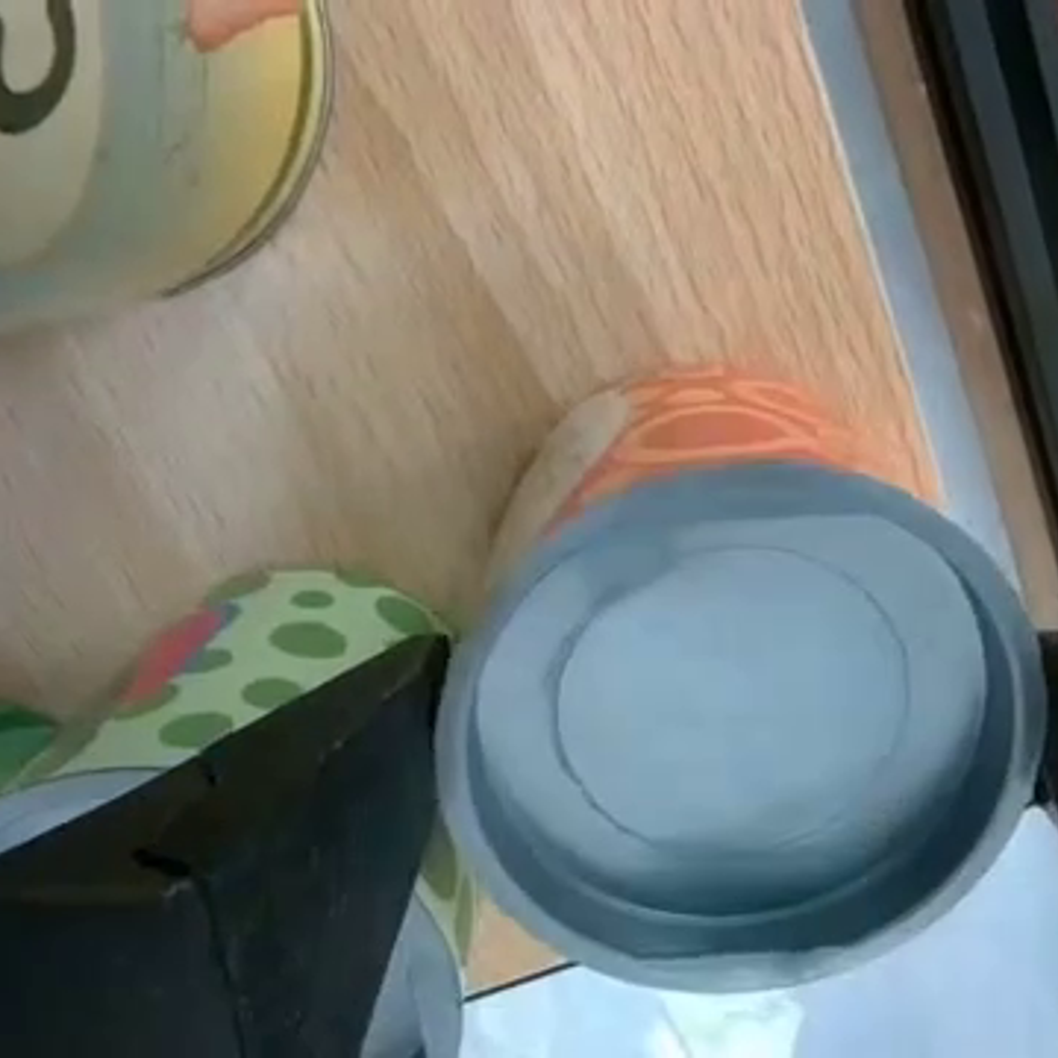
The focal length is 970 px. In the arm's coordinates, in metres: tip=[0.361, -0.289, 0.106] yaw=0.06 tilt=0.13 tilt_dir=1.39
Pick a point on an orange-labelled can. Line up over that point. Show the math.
Orange-labelled can: pixel (745, 706)
Going straight down, the gripper lands at: (763, 690)
Error right in the picture: about -0.002 m
Error up in the picture: about -0.003 m
Picture right, in the arm's axes = (cos(yaw), sin(yaw)) = (cos(0.06), sin(0.06)) = (0.998, 0.060)
Picture up, in the arm's axes = (-sin(yaw), cos(yaw)) = (-0.060, 0.998)
Move = error right * picture right + error up * picture up = -0.002 * (0.998, 0.060) + (-0.003) * (-0.060, 0.998) = (-0.002, -0.003) m
New position = tip + move = (0.361, -0.289) + (-0.002, -0.003) = (0.359, -0.292) m
Distance to move = sqrt((-0.002)^2 + (-0.003)^2) = 0.004 m
Lined up to begin with (within 0.02 m)? 0.004 < 0.02, so yes
